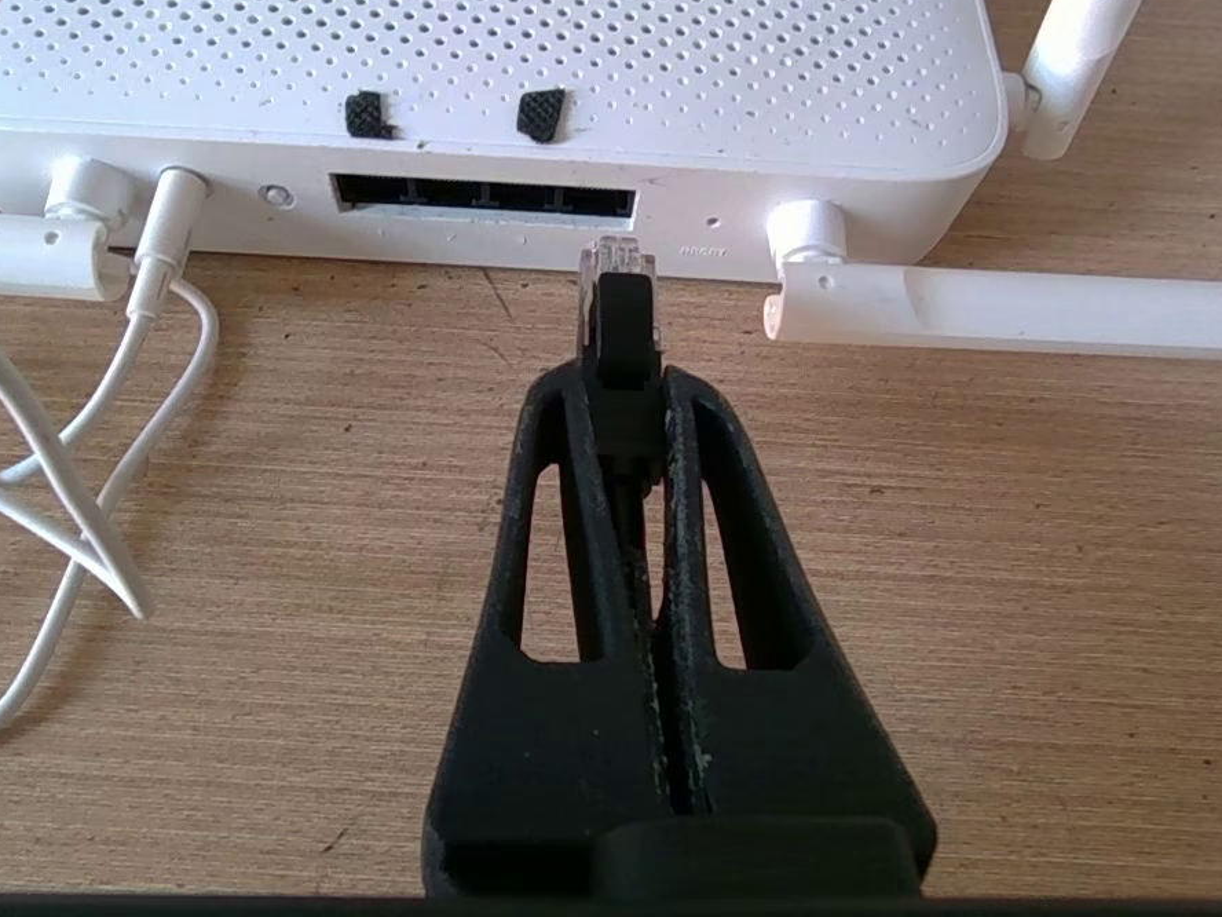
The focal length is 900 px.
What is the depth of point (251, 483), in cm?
15.9
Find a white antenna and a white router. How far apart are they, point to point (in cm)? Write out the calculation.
White antenna: pixel (1056, 92), depth ~ 16.6 cm
White router: pixel (498, 92), depth ~ 15.2 cm
Gap across the image ~ 10.4 cm
Depth gap = 16.6 - 15.2 = 1.4 cm
Total distance = sqrt(gap across the image**2 + depth gap**2) = sqrt(10.4**2 + 1.4**2) = 10.5 cm
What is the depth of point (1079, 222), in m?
0.190
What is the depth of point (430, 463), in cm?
16.2
